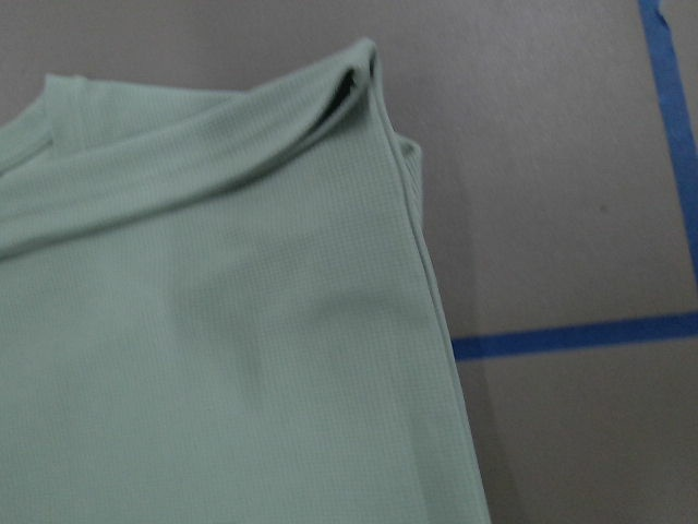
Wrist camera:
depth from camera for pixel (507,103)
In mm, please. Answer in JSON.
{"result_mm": 224}
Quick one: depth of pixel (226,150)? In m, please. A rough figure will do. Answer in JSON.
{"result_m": 0.24}
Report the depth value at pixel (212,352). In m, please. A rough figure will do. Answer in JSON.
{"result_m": 0.24}
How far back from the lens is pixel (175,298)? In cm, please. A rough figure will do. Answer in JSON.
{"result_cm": 24}
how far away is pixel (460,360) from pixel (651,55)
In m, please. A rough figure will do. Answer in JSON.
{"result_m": 0.15}
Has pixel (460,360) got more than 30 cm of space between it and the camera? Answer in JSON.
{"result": false}
